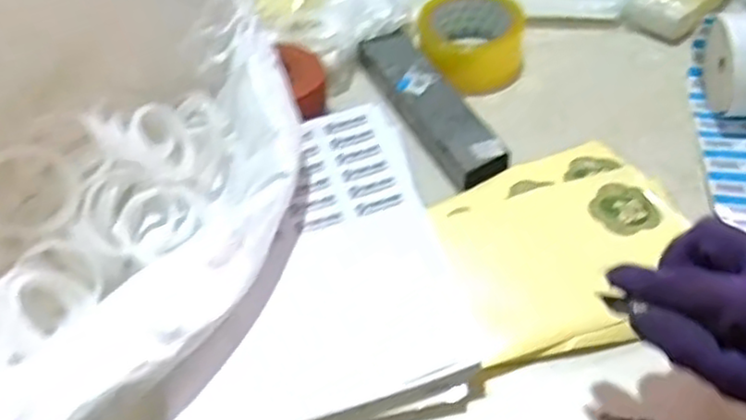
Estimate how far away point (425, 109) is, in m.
0.622
